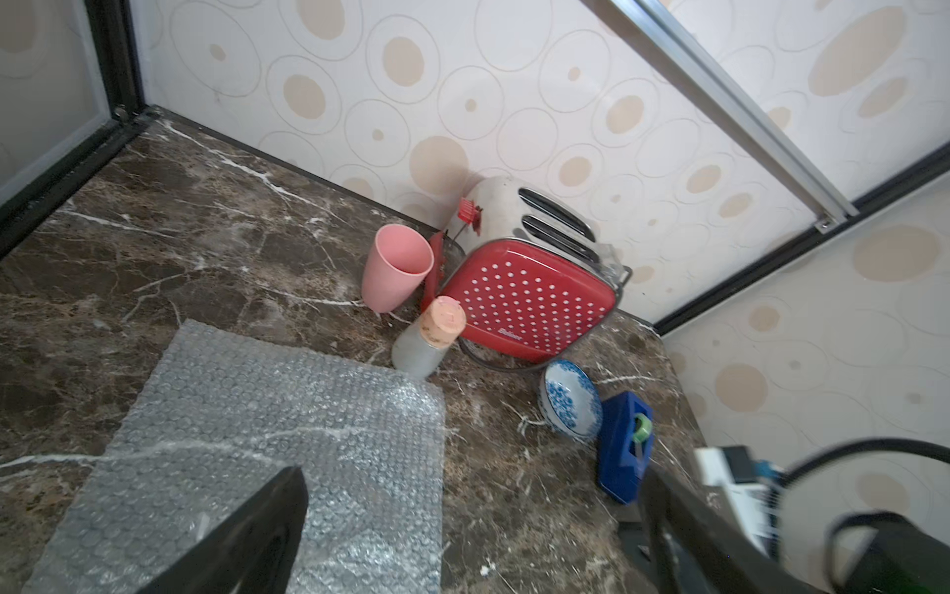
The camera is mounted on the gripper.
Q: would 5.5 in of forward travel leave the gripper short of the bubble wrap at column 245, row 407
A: yes
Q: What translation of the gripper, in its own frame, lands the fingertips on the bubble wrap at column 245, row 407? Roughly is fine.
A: 0.23 m to the left, 0.15 m down, 0.19 m forward.
